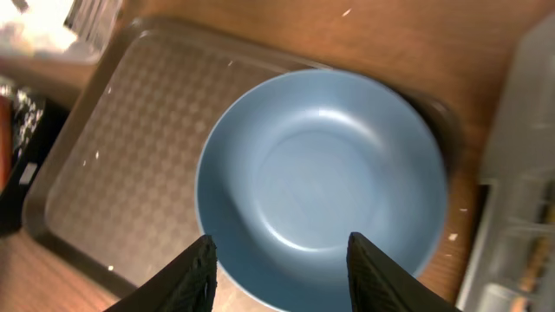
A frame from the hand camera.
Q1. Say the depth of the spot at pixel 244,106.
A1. 26 centimetres

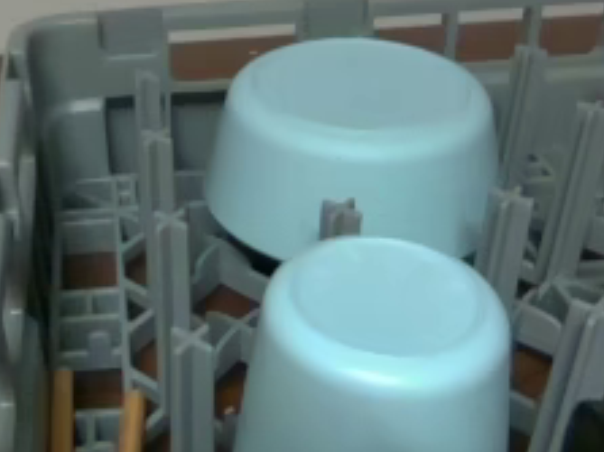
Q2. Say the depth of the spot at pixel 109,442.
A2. 30 centimetres

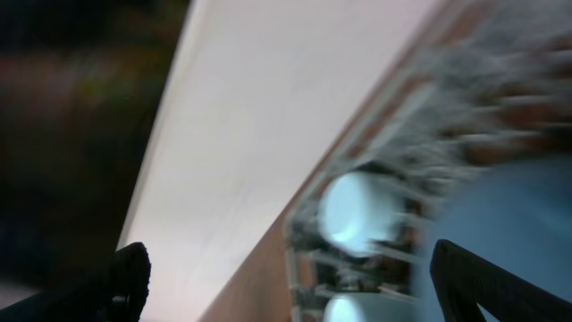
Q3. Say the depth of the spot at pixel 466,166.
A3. 33 centimetres

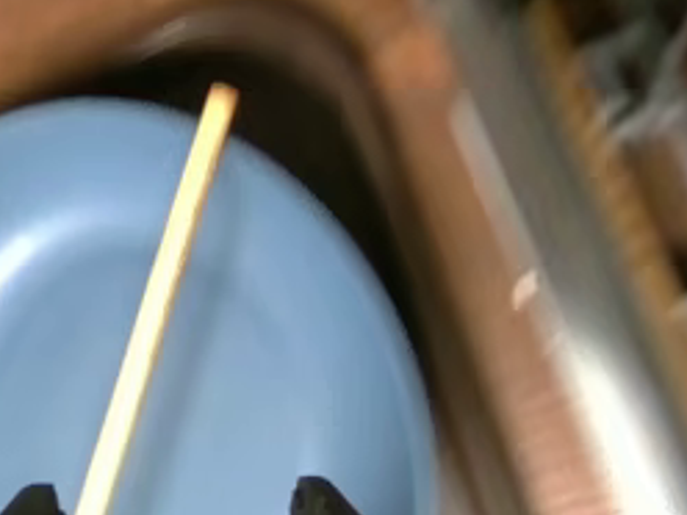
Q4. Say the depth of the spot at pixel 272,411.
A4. 28 centimetres

